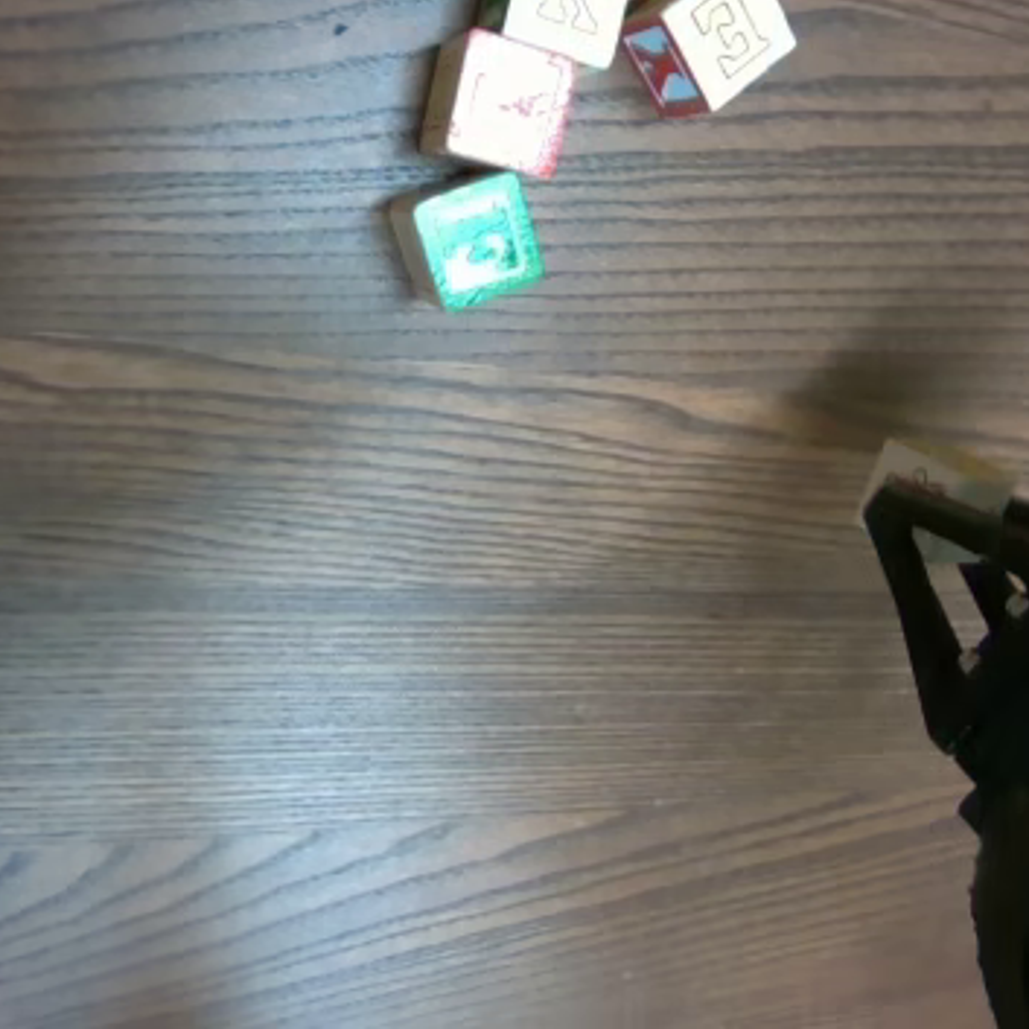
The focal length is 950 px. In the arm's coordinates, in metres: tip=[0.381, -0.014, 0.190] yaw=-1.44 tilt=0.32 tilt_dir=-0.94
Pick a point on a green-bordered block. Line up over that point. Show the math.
Green-bordered block: pixel (467, 228)
Where the gripper would land: (271, 423)
Gap right in the image ≈ 0.049 m
Gap up in the image ≈ 0.055 m
Image right, in the arm's axes = (cos(yaw), sin(yaw)) = (cos(-1.44), sin(-1.44)) = (0.130, -0.991)
Image up, in the arm's axes = (-sin(yaw), cos(yaw)) = (0.991, 0.130)
Move = gap right · image right + gap up · image up = 0.049 · (0.130, -0.991) + 0.055 · (0.991, 0.130) = (0.061, -0.041) m
New position = tip + move = (0.381, -0.014) + (0.061, -0.041) = (0.442, -0.055) m
Length of the move = √(0.061² + (-0.041)²) = 0.073 m
Lined up already (within 0.02 m)? 0.073 ≥ 0.02, so no
